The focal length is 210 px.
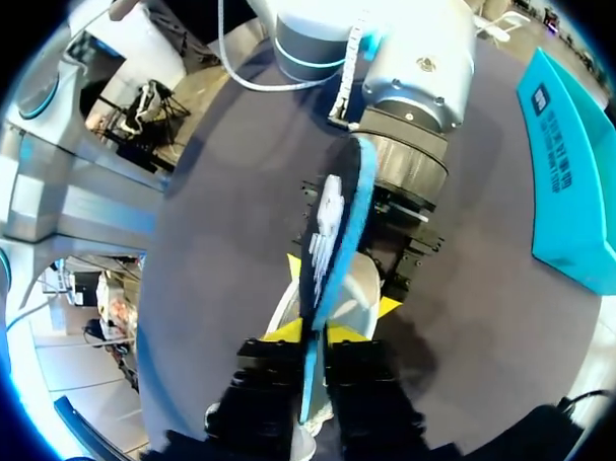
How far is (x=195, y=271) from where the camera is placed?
1.000 feet

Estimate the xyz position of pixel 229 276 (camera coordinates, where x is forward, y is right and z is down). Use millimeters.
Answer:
(284, -111, 64)

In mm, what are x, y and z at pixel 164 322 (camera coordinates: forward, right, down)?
(310, -273, 169)

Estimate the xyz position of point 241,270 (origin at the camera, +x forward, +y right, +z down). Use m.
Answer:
(0.281, -0.092, 0.054)

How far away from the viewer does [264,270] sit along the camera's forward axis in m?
0.271

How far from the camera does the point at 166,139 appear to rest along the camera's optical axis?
1645 mm

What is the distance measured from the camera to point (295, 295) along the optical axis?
170 mm

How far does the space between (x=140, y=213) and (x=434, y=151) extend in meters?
0.766

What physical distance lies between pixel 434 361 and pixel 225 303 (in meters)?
0.291

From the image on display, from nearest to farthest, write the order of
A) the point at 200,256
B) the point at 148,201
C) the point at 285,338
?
the point at 285,338 → the point at 200,256 → the point at 148,201

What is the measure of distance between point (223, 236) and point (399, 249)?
0.788 ft

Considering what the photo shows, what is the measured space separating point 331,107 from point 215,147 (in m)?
0.213

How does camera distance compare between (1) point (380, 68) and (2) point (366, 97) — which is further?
(2) point (366, 97)

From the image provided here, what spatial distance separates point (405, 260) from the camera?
17.1 centimetres

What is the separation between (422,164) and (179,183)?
411mm

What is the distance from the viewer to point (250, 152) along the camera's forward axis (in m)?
0.317

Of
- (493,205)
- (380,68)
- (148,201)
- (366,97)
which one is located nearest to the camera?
(380,68)

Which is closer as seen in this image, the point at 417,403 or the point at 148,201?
the point at 417,403

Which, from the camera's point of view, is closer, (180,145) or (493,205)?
(493,205)

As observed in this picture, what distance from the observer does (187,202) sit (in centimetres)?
33.8

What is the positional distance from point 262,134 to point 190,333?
13.83 inches

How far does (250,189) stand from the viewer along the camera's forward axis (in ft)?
0.987

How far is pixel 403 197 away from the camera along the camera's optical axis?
0.320 feet
